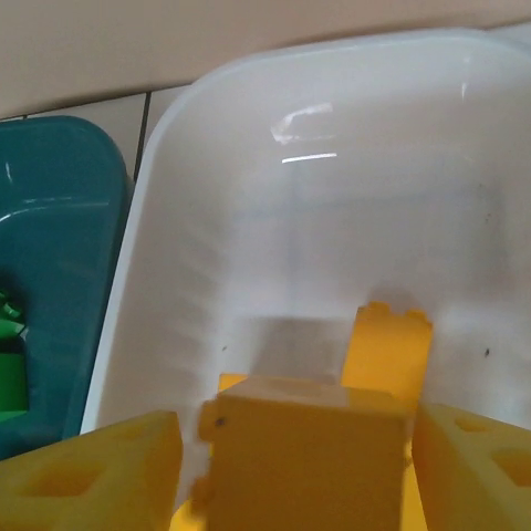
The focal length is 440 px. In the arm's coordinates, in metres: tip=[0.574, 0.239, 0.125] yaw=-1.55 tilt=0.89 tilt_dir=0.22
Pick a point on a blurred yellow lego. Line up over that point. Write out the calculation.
Blurred yellow lego: pixel (308, 454)
Going straight down, the gripper lands at: (294, 431)
Gap right in the image ≈ 0.005 m
Gap up in the image ≈ -0.004 m
Image right, in the arm's axes = (cos(yaw), sin(yaw)) = (cos(-1.55), sin(-1.55)) = (0.021, -1.000)
Image up, in the arm's axes = (-sin(yaw), cos(yaw)) = (1.000, 0.021)
Move = gap right × image right + gap up × image up = 0.005 × (0.021, -1.000) + (-0.004) × (1.000, 0.021) = (-0.004, -0.005) m
New position = tip + move = (0.574, 0.239) + (-0.004, -0.005) = (0.570, 0.234) m
Length of the move = √((-0.004)² + (-0.005)²) = 0.006 m
Lined up already (within 0.02 m)? 0.006 < 0.02, so yes
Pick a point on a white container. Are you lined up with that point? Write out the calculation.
White container: pixel (374, 144)
Going straight down, the gripper lands at: (294, 431)
Gap right in the image ≈ 0.023 m
Gap up in the image ≈ 0.140 m
Image right, in the arm's axes = (cos(yaw), sin(yaw)) = (cos(-1.55), sin(-1.55)) = (0.021, -1.000)
Image up, in the arm's axes = (-sin(yaw), cos(yaw)) = (1.000, 0.021)
Move = gap right × image right + gap up × image up = 0.023 × (0.021, -1.000) + 0.140 × (1.000, 0.021) = (0.140, -0.020) m
New position = tip + move = (0.574, 0.239) + (0.140, -0.020) = (0.714, 0.219) m
Length of the move = √(0.140² + (-0.020)²) = 0.141 m
Lined up (within 0.02 m)? 0.141 ≥ 0.02, so no
